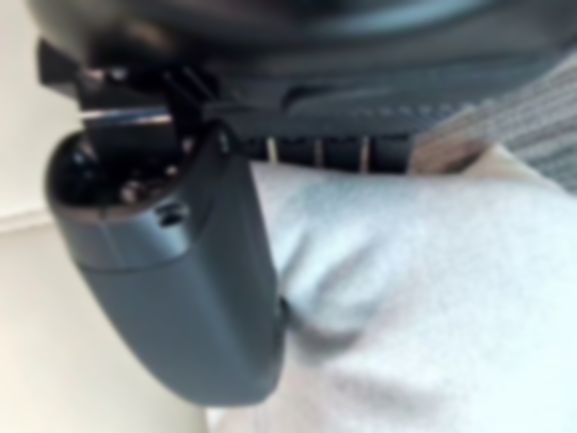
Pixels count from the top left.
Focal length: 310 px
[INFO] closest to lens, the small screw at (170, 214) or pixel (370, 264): the small screw at (170, 214)
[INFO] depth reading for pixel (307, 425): 4 inches
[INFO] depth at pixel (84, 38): 2 inches
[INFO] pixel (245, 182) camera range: 3 inches
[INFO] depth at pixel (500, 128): 14 inches
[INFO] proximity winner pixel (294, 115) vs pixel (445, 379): pixel (294, 115)
